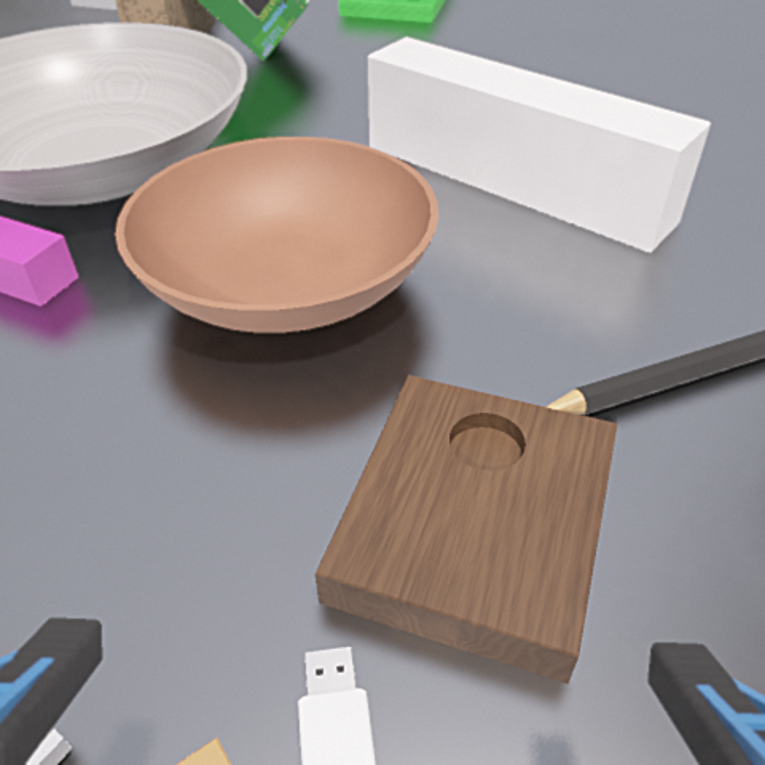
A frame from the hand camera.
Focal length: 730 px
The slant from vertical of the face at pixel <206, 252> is 62°.
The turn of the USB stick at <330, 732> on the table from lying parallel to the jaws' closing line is 80°.
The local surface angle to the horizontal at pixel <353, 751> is 0°.
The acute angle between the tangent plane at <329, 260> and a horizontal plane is 0°.
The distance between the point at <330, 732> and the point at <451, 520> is 63 mm.
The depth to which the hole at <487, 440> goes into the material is 7 mm.
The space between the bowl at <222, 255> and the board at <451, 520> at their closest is 32 mm.
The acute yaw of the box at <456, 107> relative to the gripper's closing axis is 38°.
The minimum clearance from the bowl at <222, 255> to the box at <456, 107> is 50 mm.
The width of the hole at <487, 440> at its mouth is 24 mm.
